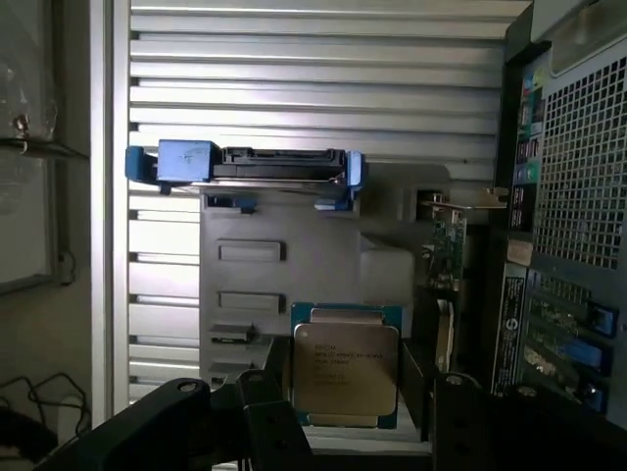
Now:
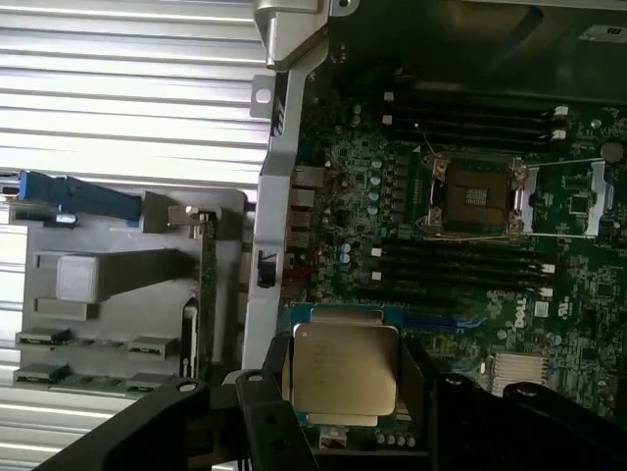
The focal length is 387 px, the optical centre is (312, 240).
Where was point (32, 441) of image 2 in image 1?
hidden
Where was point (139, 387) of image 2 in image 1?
hidden
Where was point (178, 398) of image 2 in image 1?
on the gripper
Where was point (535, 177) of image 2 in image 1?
out of view
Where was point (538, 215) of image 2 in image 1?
out of view
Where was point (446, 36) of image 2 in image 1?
out of view
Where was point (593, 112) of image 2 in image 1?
out of view
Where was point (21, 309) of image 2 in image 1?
[194, 304]
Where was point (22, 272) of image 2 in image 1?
[193, 264]
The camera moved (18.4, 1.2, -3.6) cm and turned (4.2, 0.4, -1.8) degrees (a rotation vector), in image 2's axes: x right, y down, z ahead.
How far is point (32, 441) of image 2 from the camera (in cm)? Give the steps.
Match in image 1: hidden, so can't triangulate
Depth ≈ 38.7 cm
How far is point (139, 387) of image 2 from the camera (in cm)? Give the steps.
Match in image 1: hidden, so can't triangulate
Depth ≈ 35.5 cm
